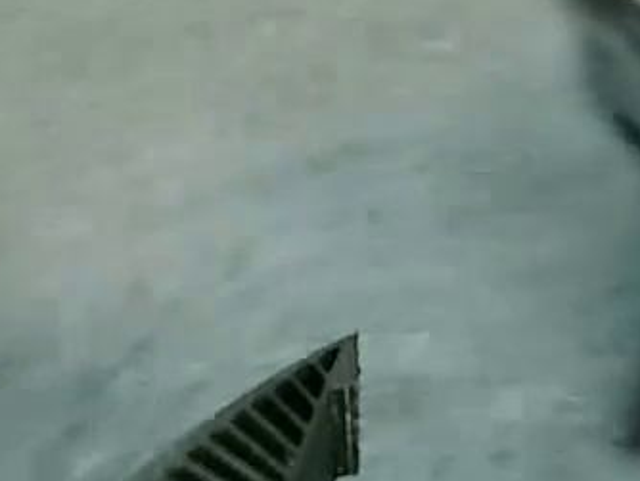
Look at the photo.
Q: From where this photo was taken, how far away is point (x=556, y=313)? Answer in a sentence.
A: I'd estimate 0.239 metres.
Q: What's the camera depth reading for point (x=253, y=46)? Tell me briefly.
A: About 0.296 metres from the camera.
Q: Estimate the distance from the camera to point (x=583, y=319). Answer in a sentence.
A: Its depth is about 0.236 metres.
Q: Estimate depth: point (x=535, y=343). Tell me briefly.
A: Depth: 0.238 metres.
